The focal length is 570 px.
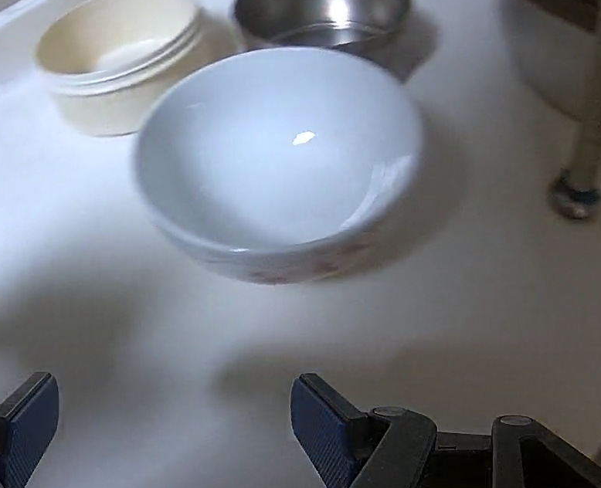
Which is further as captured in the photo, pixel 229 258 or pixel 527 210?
pixel 527 210

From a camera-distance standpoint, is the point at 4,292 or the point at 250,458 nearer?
the point at 250,458

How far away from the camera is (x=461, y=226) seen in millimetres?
279

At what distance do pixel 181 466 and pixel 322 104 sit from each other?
177mm

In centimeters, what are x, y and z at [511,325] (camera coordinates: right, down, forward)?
(9.5, 3.5, 24.4)

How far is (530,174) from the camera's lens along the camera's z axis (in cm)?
29.6

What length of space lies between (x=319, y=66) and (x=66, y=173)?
17.1 cm

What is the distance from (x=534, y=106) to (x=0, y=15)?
1.256 ft

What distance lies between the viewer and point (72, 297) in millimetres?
274

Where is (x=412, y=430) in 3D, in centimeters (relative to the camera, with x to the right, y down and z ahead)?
(2.0, 3.1, 9.2)

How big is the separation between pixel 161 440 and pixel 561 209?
22.0cm

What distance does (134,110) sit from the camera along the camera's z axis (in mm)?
332

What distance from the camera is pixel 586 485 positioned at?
0.242 feet

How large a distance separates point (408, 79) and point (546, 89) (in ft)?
0.29

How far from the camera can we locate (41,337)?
0.854 feet

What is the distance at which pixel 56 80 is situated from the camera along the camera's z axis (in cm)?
31.7

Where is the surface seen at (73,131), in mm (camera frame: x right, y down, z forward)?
(-149, -76, 358)

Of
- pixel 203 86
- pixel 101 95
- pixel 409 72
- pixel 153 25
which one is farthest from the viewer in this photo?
pixel 153 25

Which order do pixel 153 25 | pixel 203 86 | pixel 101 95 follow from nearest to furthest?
pixel 203 86, pixel 101 95, pixel 153 25

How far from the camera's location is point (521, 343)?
0.783ft

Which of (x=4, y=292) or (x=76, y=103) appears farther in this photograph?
(x=76, y=103)

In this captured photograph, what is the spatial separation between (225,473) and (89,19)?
32.8 cm

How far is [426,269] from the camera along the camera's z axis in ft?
0.87
